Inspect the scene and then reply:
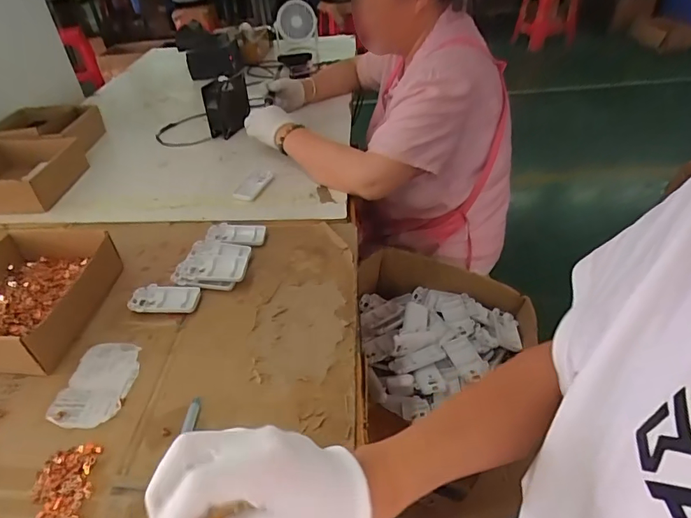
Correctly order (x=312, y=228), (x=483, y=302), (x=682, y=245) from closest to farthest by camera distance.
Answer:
(x=682, y=245) → (x=312, y=228) → (x=483, y=302)

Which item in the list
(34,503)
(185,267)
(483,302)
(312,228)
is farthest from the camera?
(483,302)

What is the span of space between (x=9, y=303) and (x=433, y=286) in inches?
27.72

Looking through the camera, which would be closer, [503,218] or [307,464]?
[307,464]

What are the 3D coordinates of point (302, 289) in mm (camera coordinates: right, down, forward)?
(-61, 44, 638)

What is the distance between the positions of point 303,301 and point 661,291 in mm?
424

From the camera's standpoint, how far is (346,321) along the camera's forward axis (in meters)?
0.588

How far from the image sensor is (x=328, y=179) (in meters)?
0.805

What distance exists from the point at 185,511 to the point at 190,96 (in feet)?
3.836

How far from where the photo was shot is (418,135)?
0.760 m

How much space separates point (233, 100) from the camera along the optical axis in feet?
3.145

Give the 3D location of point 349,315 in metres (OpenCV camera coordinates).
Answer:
(0.004, 0.075, 0.600)

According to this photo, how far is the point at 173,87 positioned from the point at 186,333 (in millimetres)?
943

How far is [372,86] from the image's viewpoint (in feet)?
3.882

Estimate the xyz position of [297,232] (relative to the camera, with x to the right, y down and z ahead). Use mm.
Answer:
(-79, -43, 737)

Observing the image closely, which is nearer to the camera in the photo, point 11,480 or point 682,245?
point 682,245

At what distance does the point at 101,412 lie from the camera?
0.488 m

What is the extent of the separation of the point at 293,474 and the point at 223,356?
0.310m

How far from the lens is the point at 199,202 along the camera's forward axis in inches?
30.97

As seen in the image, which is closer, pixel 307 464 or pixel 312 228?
pixel 307 464

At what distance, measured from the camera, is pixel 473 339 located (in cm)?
82.0

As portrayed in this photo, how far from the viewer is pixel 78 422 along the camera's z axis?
1.566ft

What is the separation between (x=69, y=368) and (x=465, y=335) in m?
0.630
